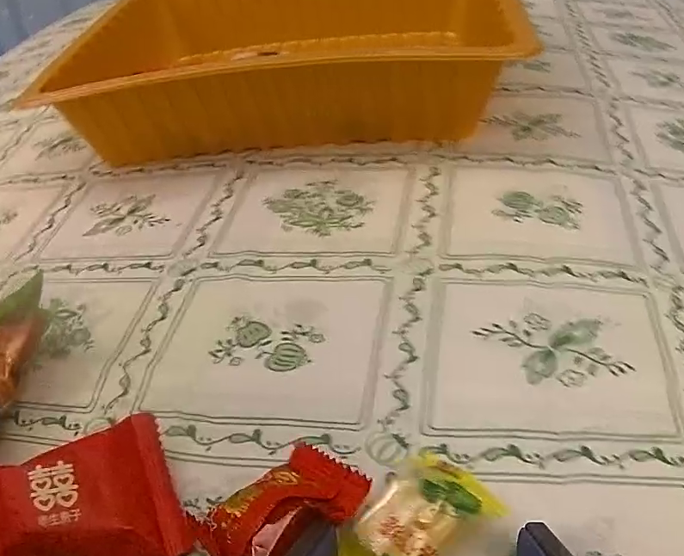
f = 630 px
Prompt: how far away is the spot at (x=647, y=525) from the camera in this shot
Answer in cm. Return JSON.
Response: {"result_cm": 15.3}

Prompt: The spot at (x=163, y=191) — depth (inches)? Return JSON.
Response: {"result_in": 12.9}

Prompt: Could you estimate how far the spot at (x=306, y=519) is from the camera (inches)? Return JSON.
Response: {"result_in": 6.0}

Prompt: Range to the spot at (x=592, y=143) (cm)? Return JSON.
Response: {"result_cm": 32.1}

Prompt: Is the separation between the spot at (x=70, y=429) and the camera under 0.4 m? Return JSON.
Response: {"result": true}

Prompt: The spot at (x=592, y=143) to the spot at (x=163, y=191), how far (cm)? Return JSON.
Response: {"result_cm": 22.5}

